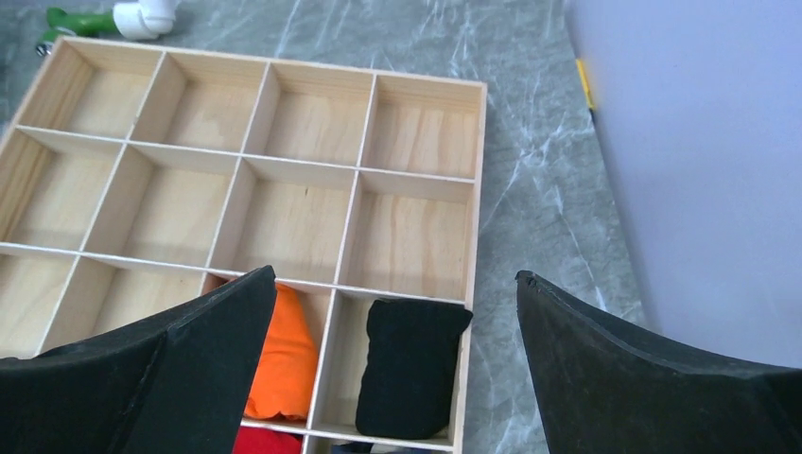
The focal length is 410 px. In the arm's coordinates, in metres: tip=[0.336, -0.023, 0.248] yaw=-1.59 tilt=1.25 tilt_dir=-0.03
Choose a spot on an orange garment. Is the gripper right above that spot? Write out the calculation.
Orange garment: at (279, 397)
Where the gripper would land: (400, 336)
Error right in the image ≈ -0.090 m
Error up in the image ≈ -0.046 m
Image right, in the arm's axes = (cos(yaw), sin(yaw)) = (cos(-1.59), sin(-1.59)) = (-0.019, -1.000)
Image up, in the arm's axes = (-sin(yaw), cos(yaw)) = (1.000, -0.019)
Move = error right × image right + error up × image up = -0.090 × (-0.019, -1.000) + (-0.046) × (1.000, -0.019) = (-0.044, 0.091) m
Target = tip + move = (0.336, -0.023) + (-0.044, 0.091) = (0.292, 0.068) m
Length of the move = √((-0.044)² + 0.091²) = 0.101 m
Lined up (within 0.02 m)? 0.101 ≥ 0.02, so no
